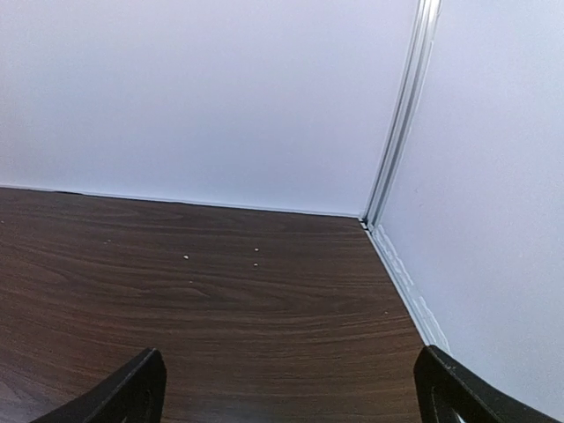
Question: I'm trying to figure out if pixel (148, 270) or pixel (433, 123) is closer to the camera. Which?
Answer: pixel (148, 270)

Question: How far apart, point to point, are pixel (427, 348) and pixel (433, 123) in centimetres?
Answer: 48.3 cm

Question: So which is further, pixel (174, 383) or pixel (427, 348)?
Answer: pixel (174, 383)

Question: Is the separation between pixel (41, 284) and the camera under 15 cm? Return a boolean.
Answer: false

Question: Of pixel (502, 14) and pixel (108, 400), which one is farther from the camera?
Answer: pixel (502, 14)

